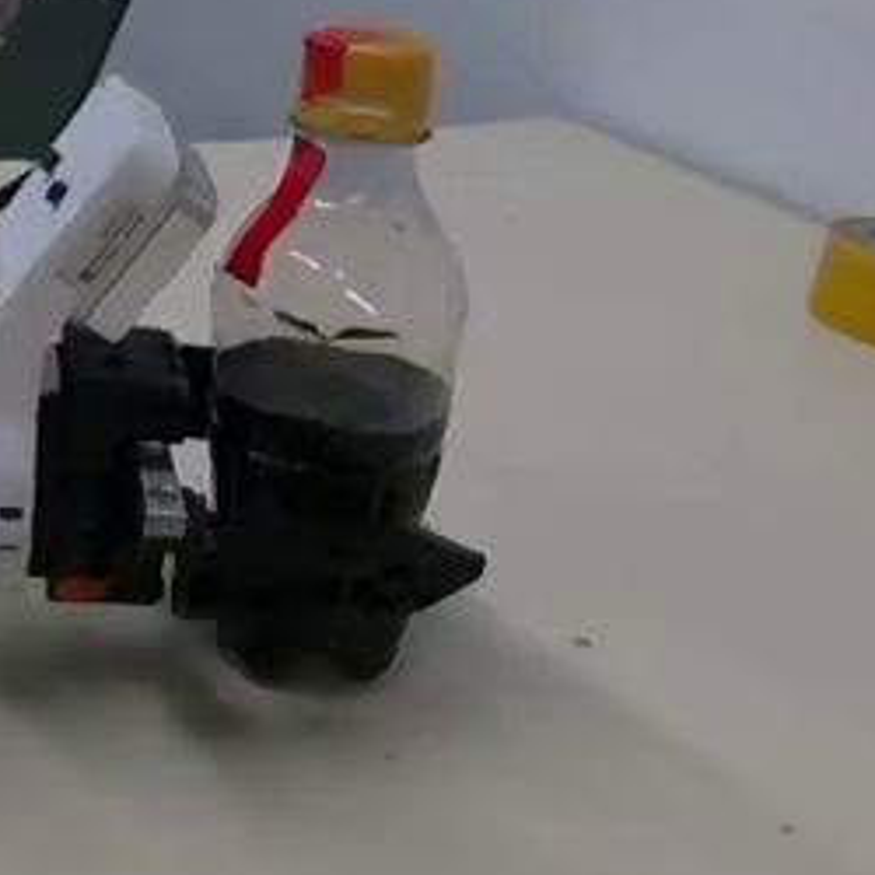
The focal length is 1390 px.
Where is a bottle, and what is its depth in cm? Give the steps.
Location: (341, 295)
Opposite edges: (341, 29), (341, 670)
Size in pixels = 670 − 29 = 641 px
Physical size ≈ 15.3 cm
Distance from the camera = focal length × physical size ÷ size in pixels = 1390 × 15.3 ÷ 641 = 33.2 cm
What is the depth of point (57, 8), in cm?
90.0
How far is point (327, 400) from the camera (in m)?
0.31
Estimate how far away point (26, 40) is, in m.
0.92
